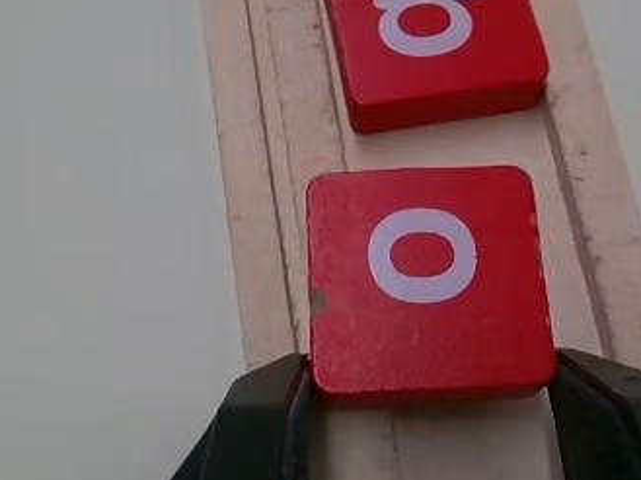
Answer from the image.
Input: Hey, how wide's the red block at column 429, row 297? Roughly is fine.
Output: 3cm.
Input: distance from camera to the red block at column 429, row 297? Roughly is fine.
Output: 9cm.
